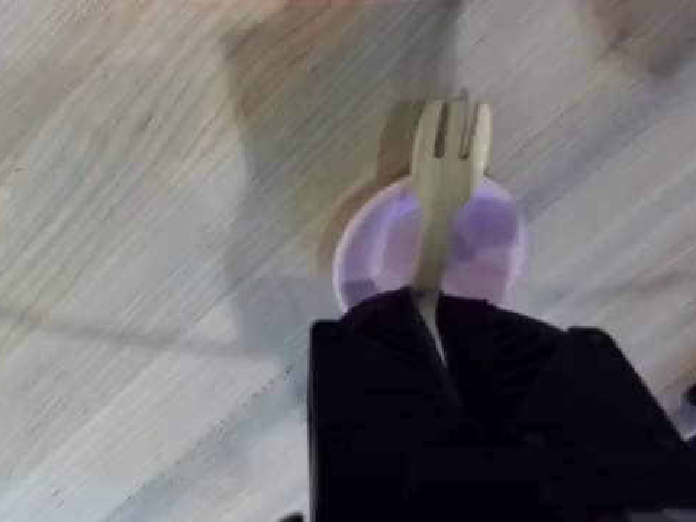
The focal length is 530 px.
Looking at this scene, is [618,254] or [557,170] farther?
[618,254]

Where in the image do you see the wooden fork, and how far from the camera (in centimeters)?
[445,174], 19.6 centimeters

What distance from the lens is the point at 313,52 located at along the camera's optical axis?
0.584 feet

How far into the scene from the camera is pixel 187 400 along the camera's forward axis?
23.2 centimetres

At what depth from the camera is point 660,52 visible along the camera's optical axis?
20.9 cm

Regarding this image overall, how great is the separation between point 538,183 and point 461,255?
4.2 centimetres

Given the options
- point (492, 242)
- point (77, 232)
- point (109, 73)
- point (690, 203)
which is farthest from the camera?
point (690, 203)

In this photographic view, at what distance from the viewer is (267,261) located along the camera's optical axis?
0.210 metres

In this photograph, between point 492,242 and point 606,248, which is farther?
point 606,248

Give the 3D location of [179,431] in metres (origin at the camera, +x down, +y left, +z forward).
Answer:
(0.079, 0.079, 0.239)

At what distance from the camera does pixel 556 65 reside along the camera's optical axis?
201 mm

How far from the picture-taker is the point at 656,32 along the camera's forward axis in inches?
8.04

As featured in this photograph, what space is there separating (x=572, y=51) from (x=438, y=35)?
0.052 m

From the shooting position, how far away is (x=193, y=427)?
240 mm

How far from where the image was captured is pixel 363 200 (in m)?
0.207

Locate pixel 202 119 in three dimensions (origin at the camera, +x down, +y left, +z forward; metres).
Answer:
(-0.049, 0.050, 0.179)

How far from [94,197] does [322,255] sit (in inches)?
3.49

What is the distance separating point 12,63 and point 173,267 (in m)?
0.086
